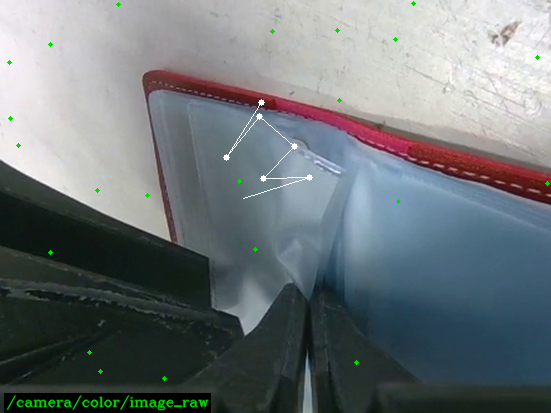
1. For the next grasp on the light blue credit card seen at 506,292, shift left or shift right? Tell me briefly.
Easy: right.
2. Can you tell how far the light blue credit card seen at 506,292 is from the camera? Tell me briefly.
Roughly 10.5 centimeters from the viewpoint.
